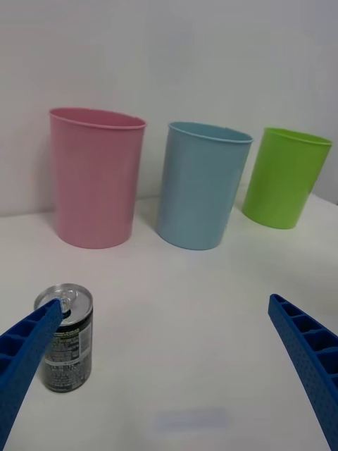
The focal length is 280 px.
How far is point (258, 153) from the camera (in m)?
0.705
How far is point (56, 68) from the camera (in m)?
0.492
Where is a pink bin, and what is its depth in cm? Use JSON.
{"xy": [95, 166], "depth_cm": 43.9}
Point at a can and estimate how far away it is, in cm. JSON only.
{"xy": [68, 361], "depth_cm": 26.0}
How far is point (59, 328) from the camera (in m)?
0.236
